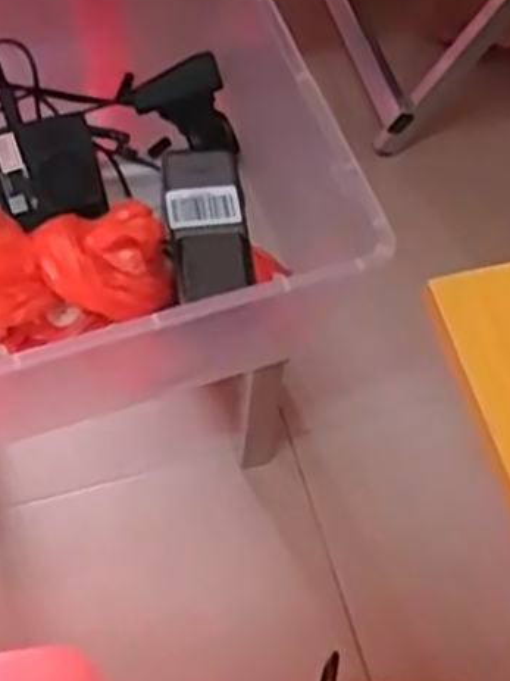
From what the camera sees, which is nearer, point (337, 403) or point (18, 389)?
point (18, 389)

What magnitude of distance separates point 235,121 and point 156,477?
31.8 cm

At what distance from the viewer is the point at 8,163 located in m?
0.72

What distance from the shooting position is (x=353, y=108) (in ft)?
3.65

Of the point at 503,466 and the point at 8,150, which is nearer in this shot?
the point at 503,466

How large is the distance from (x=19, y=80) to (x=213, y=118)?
0.498ft

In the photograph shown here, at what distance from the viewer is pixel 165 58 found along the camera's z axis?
0.84m

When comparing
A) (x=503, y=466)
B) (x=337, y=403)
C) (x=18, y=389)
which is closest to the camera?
(x=503, y=466)

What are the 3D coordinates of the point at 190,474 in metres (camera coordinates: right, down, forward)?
(-0.057, 0.116, 0.921)

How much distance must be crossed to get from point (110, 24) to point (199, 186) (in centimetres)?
16.5

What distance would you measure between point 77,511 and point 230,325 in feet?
1.16

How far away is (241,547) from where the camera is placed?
925 millimetres

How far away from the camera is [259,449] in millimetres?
924

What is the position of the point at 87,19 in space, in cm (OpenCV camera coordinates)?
(-12.9, -24.6, 77.9)

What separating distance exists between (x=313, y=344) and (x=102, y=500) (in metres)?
0.23

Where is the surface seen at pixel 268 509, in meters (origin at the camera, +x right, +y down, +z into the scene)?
(0.012, 0.148, 0.928)

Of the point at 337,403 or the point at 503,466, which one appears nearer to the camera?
the point at 503,466

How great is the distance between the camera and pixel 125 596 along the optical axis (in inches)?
36.08

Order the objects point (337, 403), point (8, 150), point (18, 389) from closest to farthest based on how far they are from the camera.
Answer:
point (18, 389) → point (8, 150) → point (337, 403)

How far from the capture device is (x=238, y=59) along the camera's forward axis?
2.763 feet

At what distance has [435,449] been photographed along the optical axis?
3.162ft

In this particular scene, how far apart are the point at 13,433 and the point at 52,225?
0.14 m

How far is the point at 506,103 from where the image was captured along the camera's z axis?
116.8 centimetres
